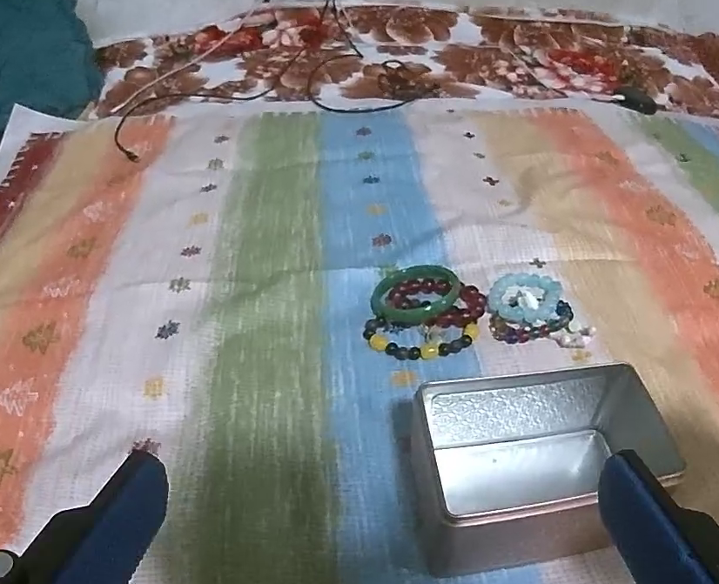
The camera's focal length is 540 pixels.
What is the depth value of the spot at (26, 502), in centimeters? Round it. 29 cm
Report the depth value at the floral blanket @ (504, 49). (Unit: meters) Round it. 0.91 m
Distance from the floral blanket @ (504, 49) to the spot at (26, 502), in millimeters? 997 mm
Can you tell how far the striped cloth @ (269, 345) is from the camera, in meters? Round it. 0.41 m
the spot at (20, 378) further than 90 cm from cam no
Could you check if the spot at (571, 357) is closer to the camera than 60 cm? yes
